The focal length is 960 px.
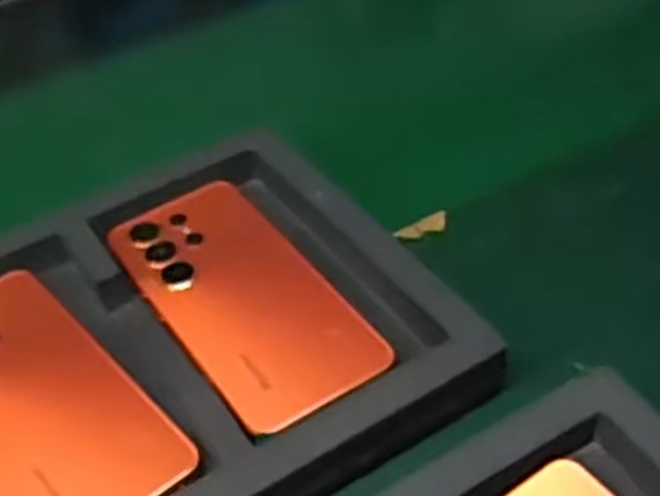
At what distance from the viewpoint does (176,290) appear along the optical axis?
481mm

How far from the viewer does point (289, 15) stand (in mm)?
2147

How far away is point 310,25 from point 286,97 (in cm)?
17.6

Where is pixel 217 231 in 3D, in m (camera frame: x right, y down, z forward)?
(-0.060, -0.008, 0.511)

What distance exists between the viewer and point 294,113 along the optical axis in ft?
7.487

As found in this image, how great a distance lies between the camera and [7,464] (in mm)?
411

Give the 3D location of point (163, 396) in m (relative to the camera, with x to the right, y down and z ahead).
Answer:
(-0.076, 0.068, 0.435)

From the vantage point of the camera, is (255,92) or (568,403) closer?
(568,403)

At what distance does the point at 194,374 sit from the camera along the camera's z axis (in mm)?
444

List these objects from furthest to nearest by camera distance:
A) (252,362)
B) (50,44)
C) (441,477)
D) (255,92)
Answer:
1. (255,92)
2. (50,44)
3. (252,362)
4. (441,477)

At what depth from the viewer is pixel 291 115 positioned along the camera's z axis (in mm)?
2278

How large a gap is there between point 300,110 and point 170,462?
1.928 meters

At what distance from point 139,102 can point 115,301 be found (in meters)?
1.704

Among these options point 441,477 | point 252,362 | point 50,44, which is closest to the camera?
point 441,477

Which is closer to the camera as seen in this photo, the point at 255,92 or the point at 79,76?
the point at 79,76

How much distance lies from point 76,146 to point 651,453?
1.868m

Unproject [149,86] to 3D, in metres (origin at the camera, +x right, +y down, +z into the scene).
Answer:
(-0.397, -0.354, 2.123)

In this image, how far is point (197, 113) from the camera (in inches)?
86.48

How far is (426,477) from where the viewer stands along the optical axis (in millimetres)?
396

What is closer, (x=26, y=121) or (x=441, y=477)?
(x=441, y=477)

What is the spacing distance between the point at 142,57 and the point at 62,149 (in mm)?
262

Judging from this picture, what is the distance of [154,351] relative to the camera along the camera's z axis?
458mm
